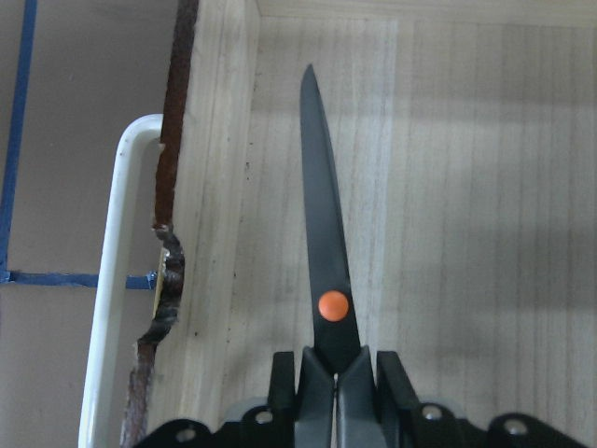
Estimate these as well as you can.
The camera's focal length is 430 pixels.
Q: need distance the scissors at x=322, y=234 to the pale drawer floor at x=466, y=187
Use cm.
A: 10.4
Q: What depth does the camera see the scissors at x=322, y=234 at? Use cm.
A: 15.7
Q: how far is the point at x=180, y=315 from the point at x=132, y=425 in real life
Use cm.
A: 4.0
